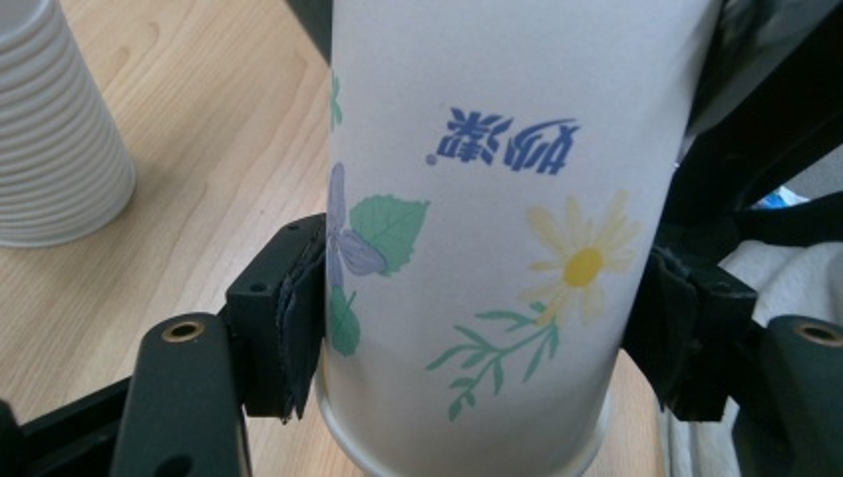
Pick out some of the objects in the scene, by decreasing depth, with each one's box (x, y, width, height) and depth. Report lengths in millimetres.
light gray cloth: [660, 240, 183, 237]; 251 mm
white ribbed plastic cup: [0, 0, 135, 246]; 175 mm

